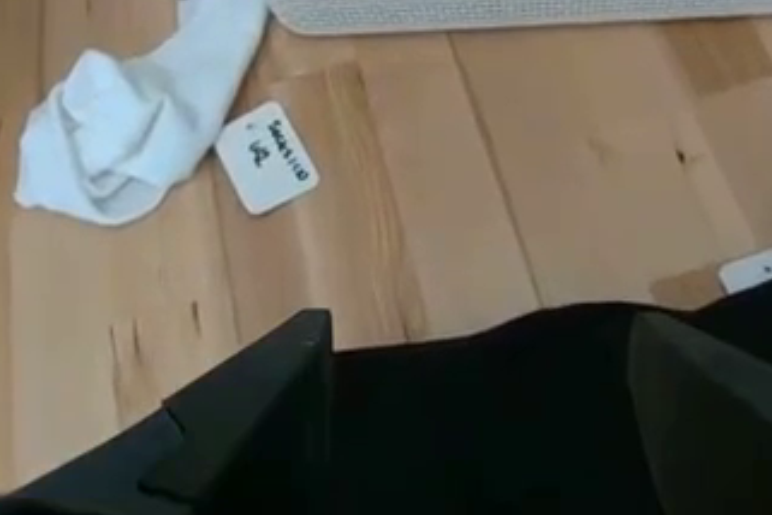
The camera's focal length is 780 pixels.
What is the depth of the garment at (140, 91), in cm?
35.6
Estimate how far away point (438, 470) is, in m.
0.23
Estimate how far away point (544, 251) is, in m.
0.32
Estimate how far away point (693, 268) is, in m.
0.31
